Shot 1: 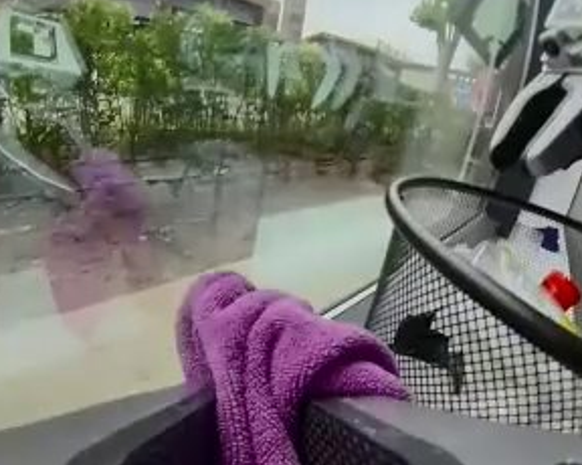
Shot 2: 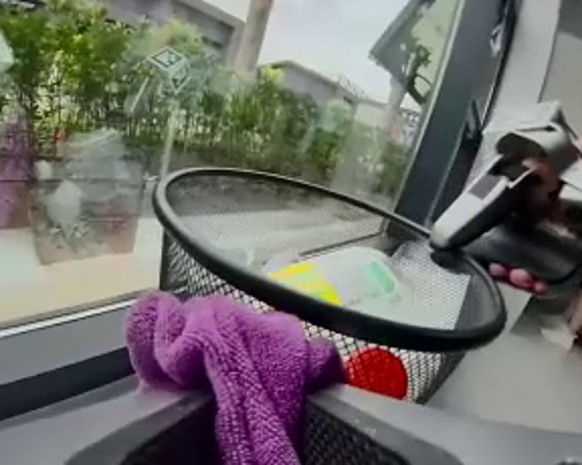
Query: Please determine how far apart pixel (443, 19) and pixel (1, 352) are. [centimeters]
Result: 131.0
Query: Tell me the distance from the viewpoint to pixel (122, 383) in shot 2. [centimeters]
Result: 28.1
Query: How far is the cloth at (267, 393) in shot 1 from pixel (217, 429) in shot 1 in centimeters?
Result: 2.1
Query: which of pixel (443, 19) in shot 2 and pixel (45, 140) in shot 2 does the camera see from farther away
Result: pixel (443, 19) in shot 2
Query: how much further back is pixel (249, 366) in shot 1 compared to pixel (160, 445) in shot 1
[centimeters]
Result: 3.3
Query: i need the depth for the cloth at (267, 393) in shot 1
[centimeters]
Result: 9.5
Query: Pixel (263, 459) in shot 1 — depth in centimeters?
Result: 8.6
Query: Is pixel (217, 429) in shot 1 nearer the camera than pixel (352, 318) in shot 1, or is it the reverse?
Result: pixel (217, 429) in shot 1
